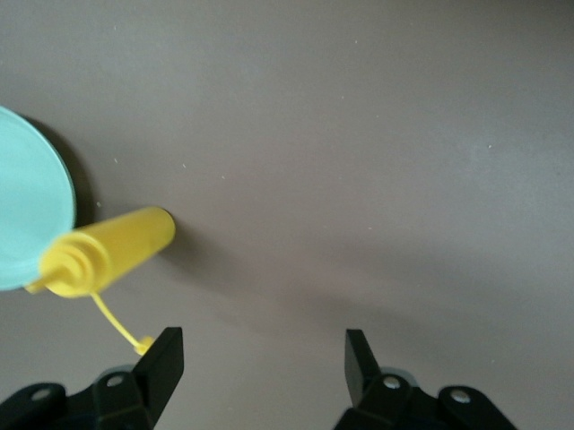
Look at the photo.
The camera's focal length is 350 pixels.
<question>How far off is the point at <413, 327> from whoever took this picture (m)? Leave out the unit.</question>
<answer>0.392</answer>
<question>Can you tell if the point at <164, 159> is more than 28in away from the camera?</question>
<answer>Nope</answer>
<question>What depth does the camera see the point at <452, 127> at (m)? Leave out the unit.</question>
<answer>0.351</answer>
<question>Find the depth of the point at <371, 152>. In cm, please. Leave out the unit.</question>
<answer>35.8</answer>
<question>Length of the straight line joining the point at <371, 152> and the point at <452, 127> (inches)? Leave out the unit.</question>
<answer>3.3</answer>
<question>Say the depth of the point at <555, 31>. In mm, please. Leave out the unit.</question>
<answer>331</answer>
